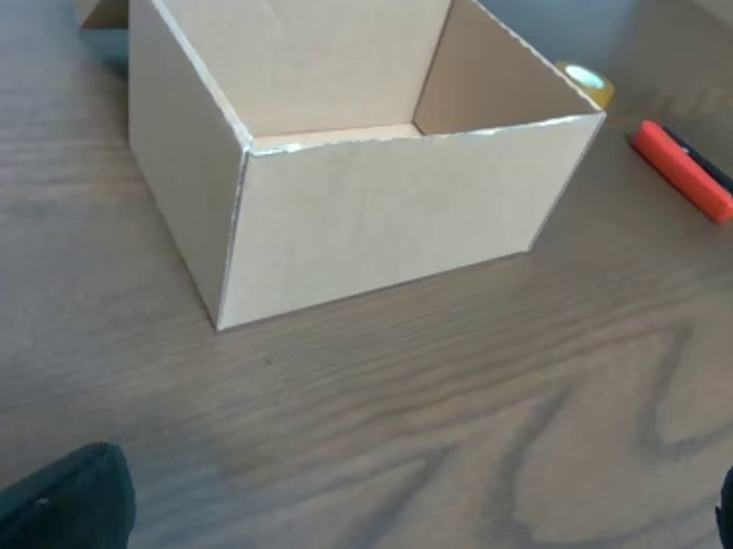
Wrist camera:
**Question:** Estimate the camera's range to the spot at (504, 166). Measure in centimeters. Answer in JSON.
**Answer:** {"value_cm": 29.5}

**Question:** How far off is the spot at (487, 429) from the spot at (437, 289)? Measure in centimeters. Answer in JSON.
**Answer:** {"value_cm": 8.3}

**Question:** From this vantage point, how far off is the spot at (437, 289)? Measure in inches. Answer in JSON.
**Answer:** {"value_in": 13.3}

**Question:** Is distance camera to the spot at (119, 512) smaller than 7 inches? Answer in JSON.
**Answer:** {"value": true}

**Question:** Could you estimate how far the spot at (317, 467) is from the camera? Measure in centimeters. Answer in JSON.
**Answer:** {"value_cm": 25.5}

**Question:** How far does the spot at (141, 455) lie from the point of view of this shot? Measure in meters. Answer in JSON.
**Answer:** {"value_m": 0.242}

